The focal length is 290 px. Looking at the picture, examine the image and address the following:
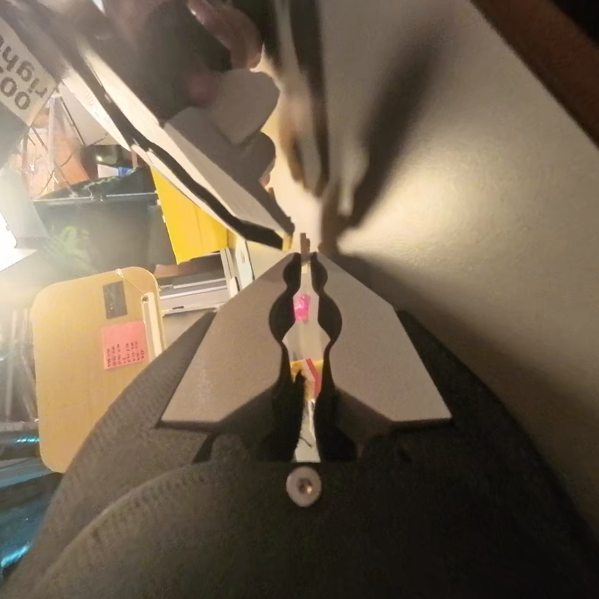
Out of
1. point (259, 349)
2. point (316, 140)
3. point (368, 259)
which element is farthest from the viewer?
point (316, 140)

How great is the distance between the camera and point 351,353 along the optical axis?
8.1cm

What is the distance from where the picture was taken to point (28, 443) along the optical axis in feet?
9.600

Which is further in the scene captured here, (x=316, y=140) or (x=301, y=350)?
(x=301, y=350)

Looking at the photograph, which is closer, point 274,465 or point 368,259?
point 274,465

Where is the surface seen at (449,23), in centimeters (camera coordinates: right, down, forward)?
(3.4, -6.3, 6.3)

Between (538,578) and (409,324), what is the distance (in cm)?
5.8

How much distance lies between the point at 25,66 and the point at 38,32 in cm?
4.1

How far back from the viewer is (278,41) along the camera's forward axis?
0.524 ft

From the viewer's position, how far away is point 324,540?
0.150 ft

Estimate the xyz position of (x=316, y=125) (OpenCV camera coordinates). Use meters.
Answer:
(0.009, -0.082, 0.134)

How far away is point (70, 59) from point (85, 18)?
25mm

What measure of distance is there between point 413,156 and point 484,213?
29mm

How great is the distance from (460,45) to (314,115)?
0.272ft

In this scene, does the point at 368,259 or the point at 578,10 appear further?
the point at 368,259

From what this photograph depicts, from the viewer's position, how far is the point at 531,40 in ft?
0.167

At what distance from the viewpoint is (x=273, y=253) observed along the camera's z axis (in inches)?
10.11

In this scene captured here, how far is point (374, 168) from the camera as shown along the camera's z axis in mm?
99

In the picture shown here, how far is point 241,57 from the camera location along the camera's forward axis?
0.153 m

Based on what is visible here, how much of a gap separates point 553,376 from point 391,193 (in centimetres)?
6.5

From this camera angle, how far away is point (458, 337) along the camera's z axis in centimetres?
7.9

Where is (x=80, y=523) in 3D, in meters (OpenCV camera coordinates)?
(-0.036, 0.037, 0.052)

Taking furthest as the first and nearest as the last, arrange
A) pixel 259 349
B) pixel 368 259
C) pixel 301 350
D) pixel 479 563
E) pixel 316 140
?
1. pixel 301 350
2. pixel 316 140
3. pixel 368 259
4. pixel 259 349
5. pixel 479 563
